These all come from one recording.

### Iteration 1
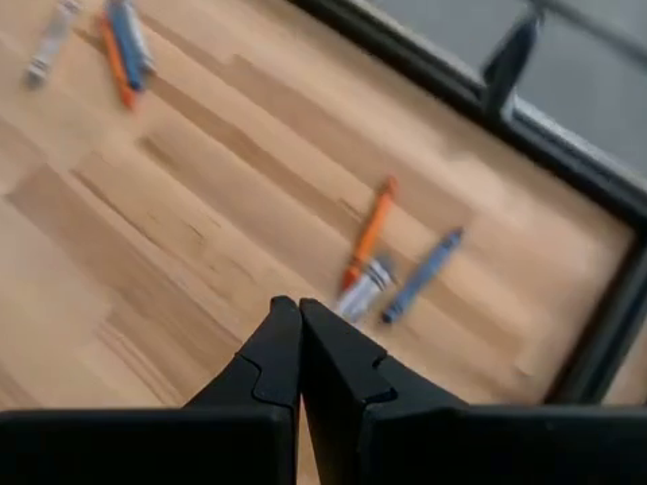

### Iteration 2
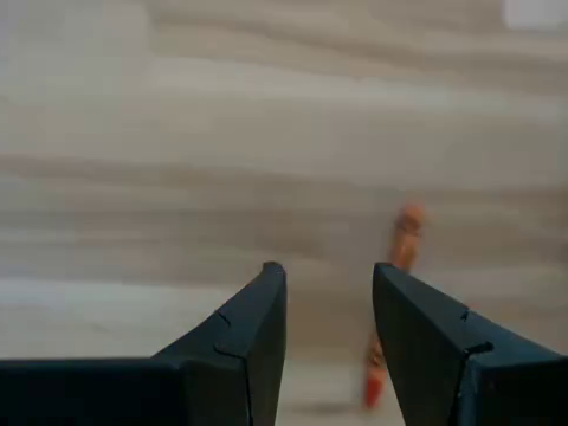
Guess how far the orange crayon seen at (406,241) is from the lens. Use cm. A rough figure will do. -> about 18 cm
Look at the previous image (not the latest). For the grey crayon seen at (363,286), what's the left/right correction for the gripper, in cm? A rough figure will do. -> right by 6 cm
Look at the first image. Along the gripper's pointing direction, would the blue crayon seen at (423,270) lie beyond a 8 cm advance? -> yes
